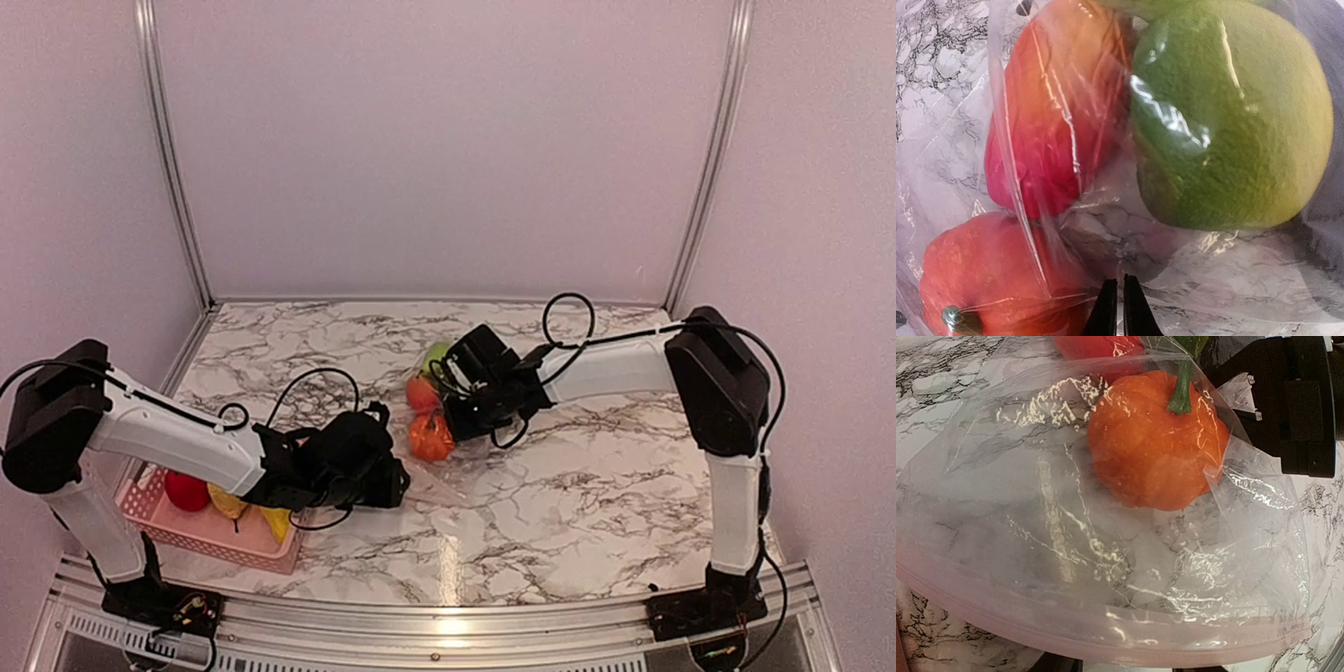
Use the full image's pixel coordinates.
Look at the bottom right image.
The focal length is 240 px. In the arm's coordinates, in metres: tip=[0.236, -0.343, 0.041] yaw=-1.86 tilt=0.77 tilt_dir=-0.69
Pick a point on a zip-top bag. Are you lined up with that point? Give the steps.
Zip-top bag: pixel (1070, 546)
Spot straight below the gripper: (1107, 619)
Error right in the image ~ -0.021 m
Error up in the image ~ 0.041 m
Image right, in the arm's axes = (cos(yaw), sin(yaw)) = (cos(-1.86), sin(-1.86)) = (-0.285, -0.958)
Image up, in the arm's axes = (-sin(yaw), cos(yaw)) = (0.958, -0.285)
Move = error right * image right + error up * image up = -0.021 * (-0.285, -0.958) + 0.041 * (0.958, -0.285) = (0.045, 0.008) m
New position = tip + move = (0.236, -0.343) + (0.045, 0.008) = (0.281, -0.335) m
Length of the move = sqrt(0.045**2 + 0.008**2) = 0.046 m
Lined up (within 0.02 m)? 0.046 >= 0.02, so no
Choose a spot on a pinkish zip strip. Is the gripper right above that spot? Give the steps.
Pinkish zip strip: pixel (1105, 633)
Spot straight below the gripper: (1107, 619)
Error right in the image ~ -0.002 m
Error up in the image ~ -0.009 m
Image right, in the arm's axes = (cos(yaw), sin(yaw)) = (cos(-1.86), sin(-1.86)) = (-0.285, -0.958)
Image up, in the arm's axes = (-sin(yaw), cos(yaw)) = (0.958, -0.285)
Move = error right * image right + error up * image up = -0.002 * (-0.285, -0.958) + (-0.009) * (0.958, -0.285) = (-0.008, 0.004) m
New position = tip + move = (0.236, -0.343) + (-0.008, 0.004) = (0.228, -0.339) m
Length of the move = sqrt((-0.008)**2 + 0.004**2) = 0.009 m
Lined up (within 0.02 m)? 0.009 < 0.02, so yes
